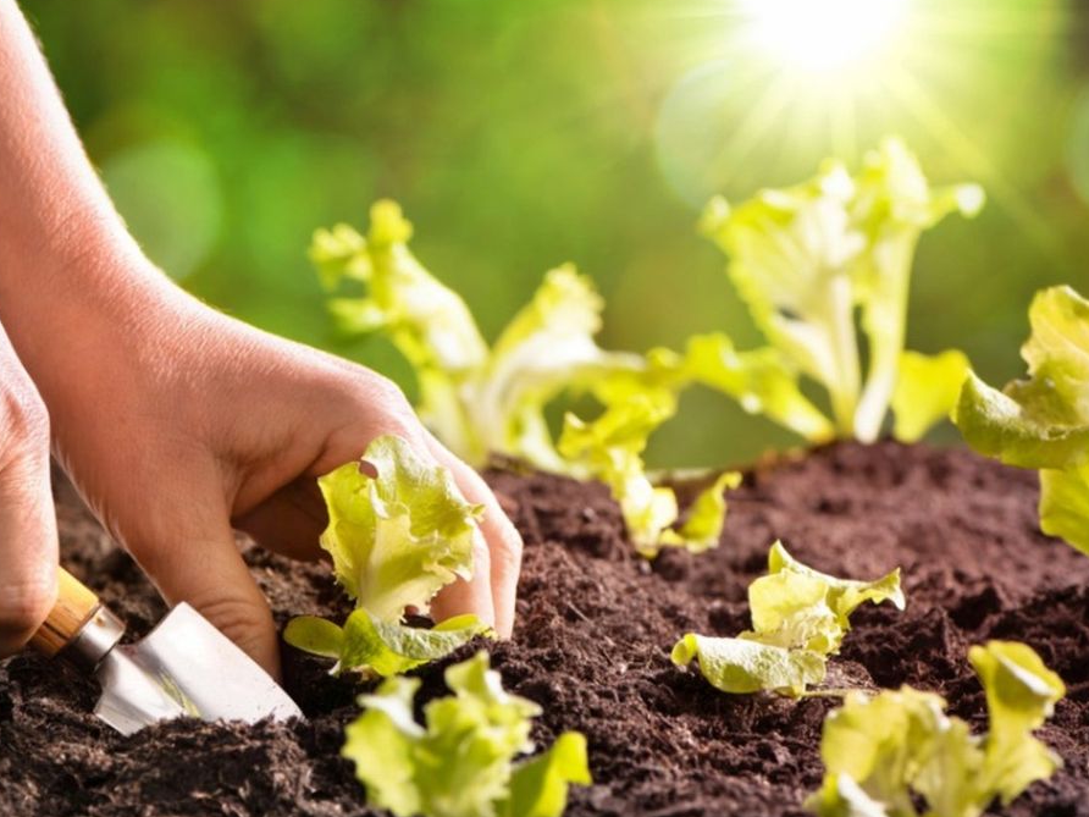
Q: What would a ruler say the lettuce seedling at (519, 375) is, lengthwise?
A: The real-world length of the lettuce seedling at (519, 375) comes to approximately 27.8 cm.
Q: Distance of the lettuce seedling at (519, 375) from the lens?
A: The depth of the lettuce seedling at (519, 375) is 138.4 cm.
Q: Checking: how far is the gardening trowel at (159, 664) from my camera right now?
A: Relative to the camera, the gardening trowel at (159, 664) sits at a depth of 93.3 cm.
